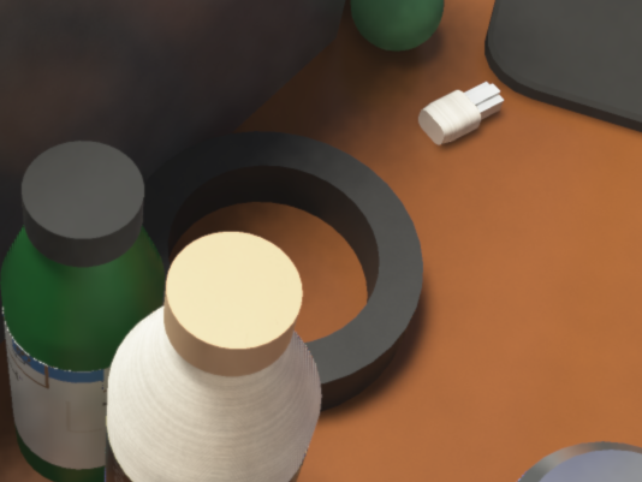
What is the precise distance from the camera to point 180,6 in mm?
395

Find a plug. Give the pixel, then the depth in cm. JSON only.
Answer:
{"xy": [459, 112], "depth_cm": 51.1}

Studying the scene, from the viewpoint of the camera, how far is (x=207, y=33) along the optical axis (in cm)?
42.4

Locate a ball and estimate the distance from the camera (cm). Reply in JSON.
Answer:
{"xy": [397, 4], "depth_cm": 50.9}

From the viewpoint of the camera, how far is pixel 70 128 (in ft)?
1.254

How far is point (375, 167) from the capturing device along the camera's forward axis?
50.4cm

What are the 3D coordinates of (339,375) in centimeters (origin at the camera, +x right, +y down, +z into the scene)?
(0.6, 4.5, 42.2)

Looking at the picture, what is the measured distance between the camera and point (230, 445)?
29.4 centimetres

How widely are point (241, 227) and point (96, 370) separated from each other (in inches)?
5.58

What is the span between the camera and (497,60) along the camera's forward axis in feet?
1.757

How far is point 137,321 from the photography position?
13.29 inches

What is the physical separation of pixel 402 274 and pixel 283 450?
6.10 inches

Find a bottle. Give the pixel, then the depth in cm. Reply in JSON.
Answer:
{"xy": [75, 302], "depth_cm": 32.3}

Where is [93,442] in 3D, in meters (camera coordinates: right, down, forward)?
(-0.070, 0.062, 0.384)

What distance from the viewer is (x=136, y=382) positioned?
0.977ft
